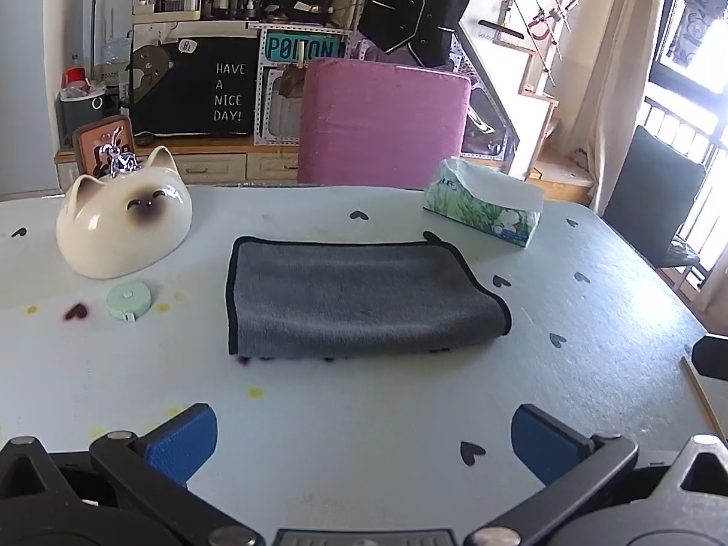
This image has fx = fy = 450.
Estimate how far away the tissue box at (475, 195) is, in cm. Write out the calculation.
Actual size ≈ 16.8 cm
Endpoints: (432, 179), (538, 220)
Apparent size = √((538 − 432)² + (220 − 179)²) = 114 px
Distance from the camera = focal length × actual size / apparent size = 450 × 16.8 / 114 = 66.3 cm
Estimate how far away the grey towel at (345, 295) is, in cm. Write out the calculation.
Actual size ≈ 28.6 cm
Endpoints: (226, 299), (490, 292)
Apparent size = √((490 − 226)² + (299 − 292)²) = 264 px
Distance from the camera = focal length × actual size / apparent size = 450 × 28.6 / 264 = 48.8 cm
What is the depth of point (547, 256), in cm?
64.3
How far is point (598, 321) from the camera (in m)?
0.539
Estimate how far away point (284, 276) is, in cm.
48.2
